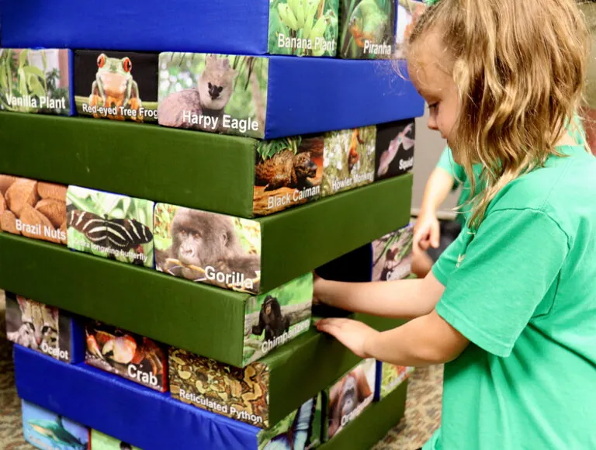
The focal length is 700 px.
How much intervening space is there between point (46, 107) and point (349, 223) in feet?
1.59

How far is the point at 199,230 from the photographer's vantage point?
90cm

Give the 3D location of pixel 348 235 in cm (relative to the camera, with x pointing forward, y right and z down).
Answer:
(107, 8, 2)

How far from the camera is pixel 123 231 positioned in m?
0.98

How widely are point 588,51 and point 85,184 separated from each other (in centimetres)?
69

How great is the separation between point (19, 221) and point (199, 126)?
1.34ft

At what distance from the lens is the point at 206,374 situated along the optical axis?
0.98 meters

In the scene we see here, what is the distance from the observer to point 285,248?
35.9 inches

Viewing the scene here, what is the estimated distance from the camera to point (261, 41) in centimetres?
81

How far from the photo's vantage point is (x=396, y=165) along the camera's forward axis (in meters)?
1.21

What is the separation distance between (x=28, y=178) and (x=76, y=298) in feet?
0.67

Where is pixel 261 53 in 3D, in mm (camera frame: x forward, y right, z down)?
(819, -42, -201)

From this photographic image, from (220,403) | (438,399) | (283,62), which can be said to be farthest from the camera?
(438,399)

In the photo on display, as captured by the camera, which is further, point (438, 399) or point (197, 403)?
point (438, 399)

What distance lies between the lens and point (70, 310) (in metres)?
1.08

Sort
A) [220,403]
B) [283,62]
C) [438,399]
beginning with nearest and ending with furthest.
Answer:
[283,62] < [220,403] < [438,399]

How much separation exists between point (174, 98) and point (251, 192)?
0.16 m

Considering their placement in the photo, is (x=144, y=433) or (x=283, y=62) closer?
(x=283, y=62)

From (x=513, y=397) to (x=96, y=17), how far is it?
0.72m

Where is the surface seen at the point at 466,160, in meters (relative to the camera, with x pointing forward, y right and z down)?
(0.71, 0.17, -0.07)

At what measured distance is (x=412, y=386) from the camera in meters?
1.56

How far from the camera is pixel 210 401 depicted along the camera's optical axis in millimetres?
991

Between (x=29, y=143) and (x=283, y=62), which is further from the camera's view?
(x=29, y=143)
